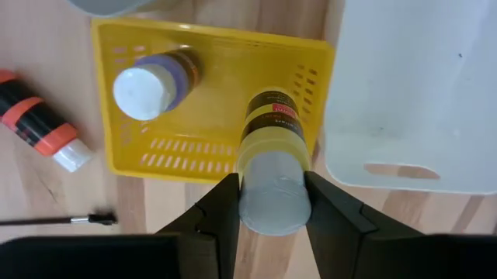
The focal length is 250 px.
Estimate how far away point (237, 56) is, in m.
0.212
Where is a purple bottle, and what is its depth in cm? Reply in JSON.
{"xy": [151, 80], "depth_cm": 12.3}
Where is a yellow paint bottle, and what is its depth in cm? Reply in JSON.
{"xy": [272, 128], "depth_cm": 11.5}
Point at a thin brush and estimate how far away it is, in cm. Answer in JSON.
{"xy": [58, 221], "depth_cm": 28.8}
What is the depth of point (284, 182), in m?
0.089
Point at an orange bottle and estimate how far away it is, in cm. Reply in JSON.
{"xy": [39, 125], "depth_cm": 21.1}
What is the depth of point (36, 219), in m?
0.289
